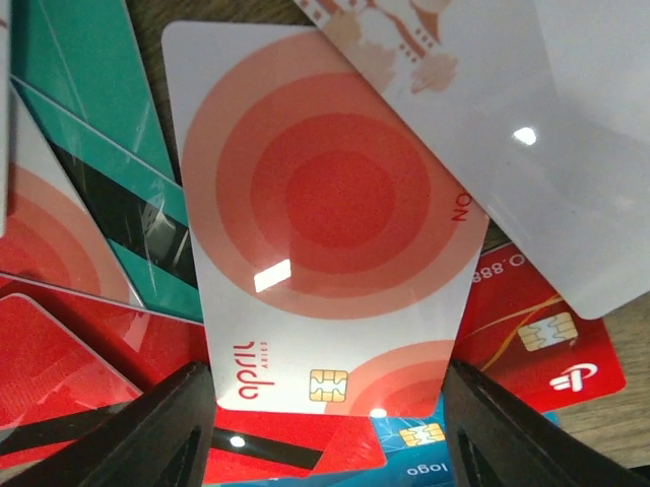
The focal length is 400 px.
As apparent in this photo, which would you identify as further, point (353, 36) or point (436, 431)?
point (436, 431)

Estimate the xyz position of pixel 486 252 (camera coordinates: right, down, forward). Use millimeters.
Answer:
(31, 2, 75)

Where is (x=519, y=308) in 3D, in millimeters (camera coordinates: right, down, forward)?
(41, 14, 82)

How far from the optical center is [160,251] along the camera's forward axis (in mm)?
77

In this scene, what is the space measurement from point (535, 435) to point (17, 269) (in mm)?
99

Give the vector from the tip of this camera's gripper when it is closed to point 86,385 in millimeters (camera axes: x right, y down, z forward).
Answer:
(-62, 2, 6)

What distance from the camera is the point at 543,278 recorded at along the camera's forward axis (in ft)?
0.257

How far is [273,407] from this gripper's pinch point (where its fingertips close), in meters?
0.016

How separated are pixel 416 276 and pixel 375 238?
0.040ft

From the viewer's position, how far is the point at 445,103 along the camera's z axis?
2.37 inches

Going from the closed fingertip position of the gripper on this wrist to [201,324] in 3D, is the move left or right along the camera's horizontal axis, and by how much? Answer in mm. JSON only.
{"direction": "left", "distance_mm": 28}

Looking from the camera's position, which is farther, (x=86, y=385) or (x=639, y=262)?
(x=86, y=385)

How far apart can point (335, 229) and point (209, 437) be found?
0.062 m

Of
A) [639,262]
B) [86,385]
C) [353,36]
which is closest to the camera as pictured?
[353,36]

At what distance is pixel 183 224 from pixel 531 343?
7.8 cm

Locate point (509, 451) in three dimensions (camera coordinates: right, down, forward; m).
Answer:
(0.030, 0.034, 0.063)

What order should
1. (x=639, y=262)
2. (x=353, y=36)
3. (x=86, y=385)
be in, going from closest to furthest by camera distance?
(x=353, y=36)
(x=639, y=262)
(x=86, y=385)

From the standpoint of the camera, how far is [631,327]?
8.6 cm

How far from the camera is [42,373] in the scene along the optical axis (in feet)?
0.323

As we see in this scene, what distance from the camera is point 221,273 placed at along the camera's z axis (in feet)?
0.254

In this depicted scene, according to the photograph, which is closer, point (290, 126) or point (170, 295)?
point (290, 126)

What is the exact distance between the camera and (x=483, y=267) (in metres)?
0.077

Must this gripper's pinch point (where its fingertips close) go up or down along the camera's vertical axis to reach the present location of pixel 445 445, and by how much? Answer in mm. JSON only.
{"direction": "down", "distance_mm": 23}

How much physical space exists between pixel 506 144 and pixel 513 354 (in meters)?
0.051

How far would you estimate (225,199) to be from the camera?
69mm

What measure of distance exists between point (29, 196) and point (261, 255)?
0.138 ft

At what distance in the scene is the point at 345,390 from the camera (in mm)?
96
